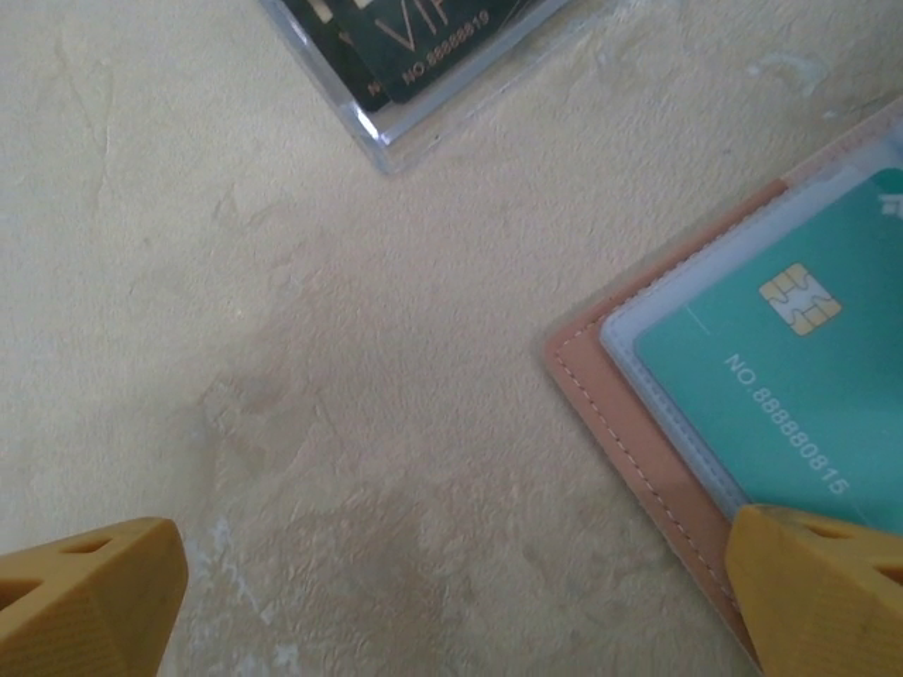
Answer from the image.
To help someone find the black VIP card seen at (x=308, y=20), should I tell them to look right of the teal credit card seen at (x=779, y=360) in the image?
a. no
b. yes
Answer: a. no
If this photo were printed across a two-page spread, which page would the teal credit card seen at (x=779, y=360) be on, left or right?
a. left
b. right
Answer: b. right
